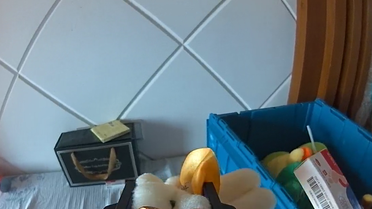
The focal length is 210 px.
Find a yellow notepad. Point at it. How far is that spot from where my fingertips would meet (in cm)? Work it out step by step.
Where the fingertips would meet: pixel (170, 187), depth ≈ 13.1 cm
Yellow notepad: pixel (110, 130), depth ≈ 67.9 cm
Forward = object depth - fingertip depth = 67.9 - 13.1 = 54.8 cm
Right of the fingertips ≈ -20.2 cm
Down from the fingertips ≈ -4.4 cm
Straight-line distance = sqrt(forward^2 + right^2 + down^2) = sqrt(54.8^2 + (-20.2)^2 + (-4.4)^2) = 58.6 cm
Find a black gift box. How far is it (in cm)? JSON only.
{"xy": [98, 158], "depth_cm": 66.7}
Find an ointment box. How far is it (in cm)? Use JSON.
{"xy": [330, 200], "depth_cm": 12.6}
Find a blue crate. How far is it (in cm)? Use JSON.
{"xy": [228, 146], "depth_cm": 40.9}
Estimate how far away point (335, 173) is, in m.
0.140
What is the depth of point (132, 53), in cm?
64.1
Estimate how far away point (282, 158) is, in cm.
41.1
